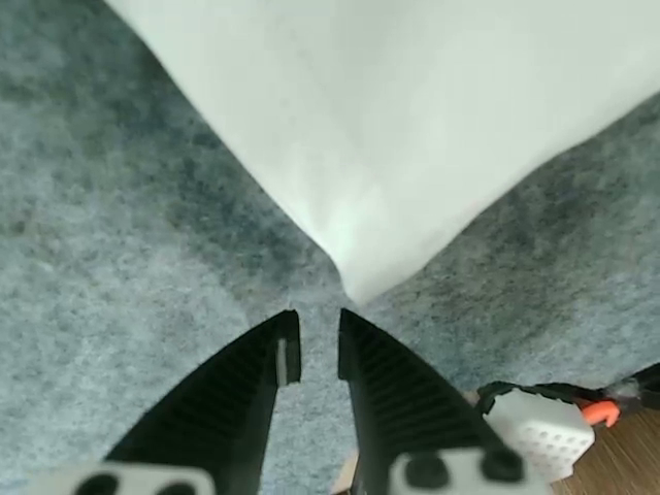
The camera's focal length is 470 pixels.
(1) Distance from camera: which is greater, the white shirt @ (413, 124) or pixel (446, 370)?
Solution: Pixel (446, 370), I'd say.
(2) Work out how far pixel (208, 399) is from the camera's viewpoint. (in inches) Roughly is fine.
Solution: I'd estimate 4 in.
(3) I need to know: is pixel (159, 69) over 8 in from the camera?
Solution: No
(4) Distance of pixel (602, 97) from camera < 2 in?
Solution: No
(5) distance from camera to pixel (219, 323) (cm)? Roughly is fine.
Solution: Estimated at 13 cm.
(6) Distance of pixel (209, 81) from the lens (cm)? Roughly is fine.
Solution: Looks like 8 cm.
